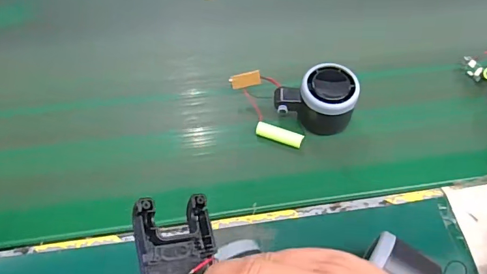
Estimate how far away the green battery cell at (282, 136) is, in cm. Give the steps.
Edges: (255, 127), (302, 142)
Physical size ≈ 5.1 cm
Size in the image = √((302 - 255)² + (142 - 127)²) = 49 px
Focal length ≈ 430 px
Distance from the camera = focal length · physical size / size in the image = 430 · 5.1 / 49 = 44.8 cm
